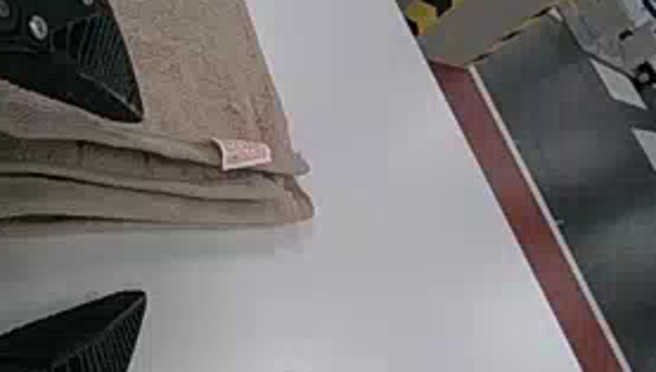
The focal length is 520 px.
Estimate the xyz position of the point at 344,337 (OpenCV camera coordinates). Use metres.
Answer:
(0.009, 0.082, 0.276)

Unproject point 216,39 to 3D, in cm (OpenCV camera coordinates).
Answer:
(-6.6, -8.6, 30.6)

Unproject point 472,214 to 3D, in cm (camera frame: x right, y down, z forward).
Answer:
(12.0, 2.4, 42.6)

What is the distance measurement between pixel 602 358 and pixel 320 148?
2744 mm

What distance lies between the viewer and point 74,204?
0.681ft

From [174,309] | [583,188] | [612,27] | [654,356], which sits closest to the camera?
[174,309]

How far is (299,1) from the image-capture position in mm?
400

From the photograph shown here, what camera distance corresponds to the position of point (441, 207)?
400mm

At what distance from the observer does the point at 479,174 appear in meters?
0.47

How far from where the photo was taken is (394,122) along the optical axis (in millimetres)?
410

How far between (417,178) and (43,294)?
0.27 m

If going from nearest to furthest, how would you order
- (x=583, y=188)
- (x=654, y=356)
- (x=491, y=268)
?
(x=491, y=268)
(x=654, y=356)
(x=583, y=188)

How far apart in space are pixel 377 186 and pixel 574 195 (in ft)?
11.10

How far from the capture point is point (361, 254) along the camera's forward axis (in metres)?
0.32

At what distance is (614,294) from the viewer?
300.1 centimetres

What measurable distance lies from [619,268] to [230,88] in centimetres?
361.7

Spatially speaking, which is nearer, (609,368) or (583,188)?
(609,368)

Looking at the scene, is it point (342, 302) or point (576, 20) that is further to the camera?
point (576, 20)

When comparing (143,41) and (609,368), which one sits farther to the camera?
(609,368)

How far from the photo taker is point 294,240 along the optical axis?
285 mm

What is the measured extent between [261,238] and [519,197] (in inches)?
106.94

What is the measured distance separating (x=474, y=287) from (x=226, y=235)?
208 millimetres

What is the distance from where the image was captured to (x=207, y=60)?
0.961 ft
